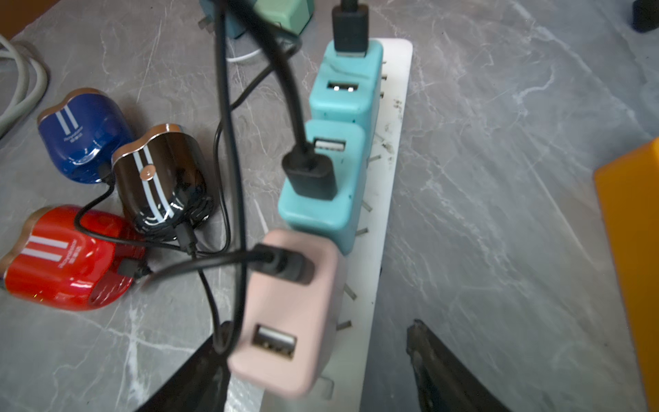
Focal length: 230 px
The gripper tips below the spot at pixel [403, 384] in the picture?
No.
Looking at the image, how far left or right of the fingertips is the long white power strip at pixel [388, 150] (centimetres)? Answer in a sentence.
To line the gripper up with the long white power strip at pixel [388, 150], it needs to move 3.7 centimetres right.
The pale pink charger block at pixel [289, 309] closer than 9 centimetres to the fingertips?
Yes.
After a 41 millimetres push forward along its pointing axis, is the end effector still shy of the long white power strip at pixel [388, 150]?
Yes.
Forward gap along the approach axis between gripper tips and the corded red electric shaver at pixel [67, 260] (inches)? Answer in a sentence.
Only counting the approach direction, the corded red electric shaver at pixel [67, 260] is forward of the fingertip plane by 1.5 inches.
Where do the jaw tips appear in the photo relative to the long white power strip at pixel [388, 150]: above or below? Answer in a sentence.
In the photo, the jaw tips are below the long white power strip at pixel [388, 150].
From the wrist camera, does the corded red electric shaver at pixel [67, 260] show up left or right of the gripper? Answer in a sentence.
For alignment with the corded red electric shaver at pixel [67, 260], the direction of travel is left.
